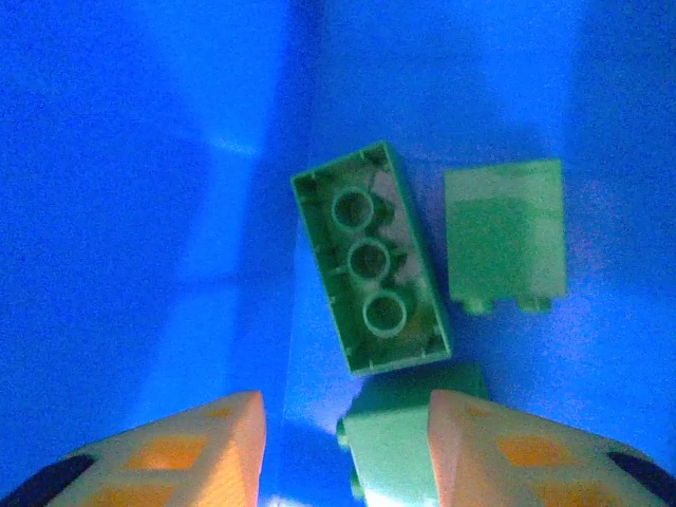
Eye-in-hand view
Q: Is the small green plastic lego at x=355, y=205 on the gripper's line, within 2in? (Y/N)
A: Y
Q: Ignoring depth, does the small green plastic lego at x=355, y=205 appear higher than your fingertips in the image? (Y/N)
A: Y
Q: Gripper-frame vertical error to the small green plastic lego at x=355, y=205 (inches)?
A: up: 1.1
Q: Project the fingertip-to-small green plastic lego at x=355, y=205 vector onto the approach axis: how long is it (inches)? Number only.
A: 2.3
